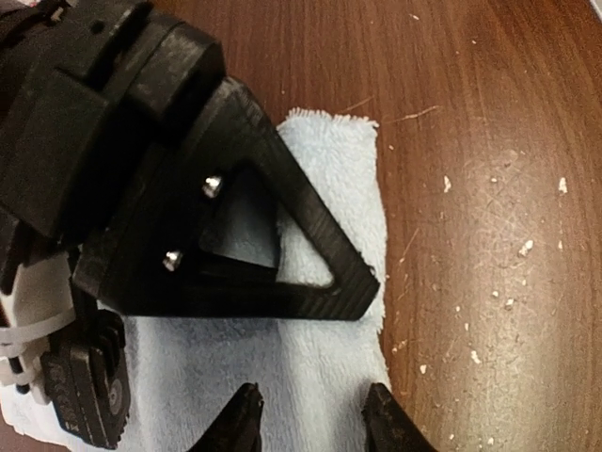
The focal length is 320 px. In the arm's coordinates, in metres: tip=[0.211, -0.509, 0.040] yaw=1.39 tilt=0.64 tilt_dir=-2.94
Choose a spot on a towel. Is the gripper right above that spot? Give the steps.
Towel: at (314, 369)
Spot straight below the gripper: (324, 385)
Gap right in the image ≈ -0.003 m
Gap up in the image ≈ 0.007 m
Image right, in the arm's axes = (cos(yaw), sin(yaw)) = (cos(1.39), sin(1.39)) = (0.180, 0.984)
Image up, in the arm's axes = (-sin(yaw), cos(yaw)) = (-0.984, 0.180)
Move = gap right × image right + gap up × image up = -0.003 × (0.180, 0.984) + 0.007 × (-0.984, 0.180) = (-0.007, -0.002) m
New position = tip + move = (0.211, -0.509) + (-0.007, -0.002) = (0.204, -0.511) m
Length of the move = √((-0.007)² + (-0.002)²) = 0.007 m
Lined up (within 0.02 m)? 0.007 < 0.02, so yes
